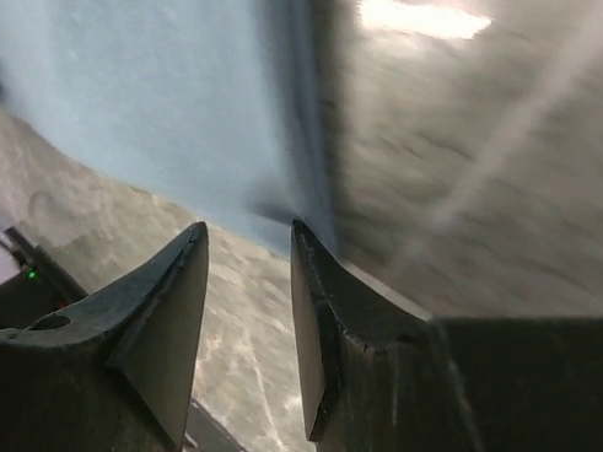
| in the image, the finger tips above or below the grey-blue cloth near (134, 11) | below |
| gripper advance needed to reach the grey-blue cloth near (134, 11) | 4.8 centimeters |
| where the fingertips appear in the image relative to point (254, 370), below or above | above |
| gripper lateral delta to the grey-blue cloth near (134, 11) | 3.4 centimeters to the left |
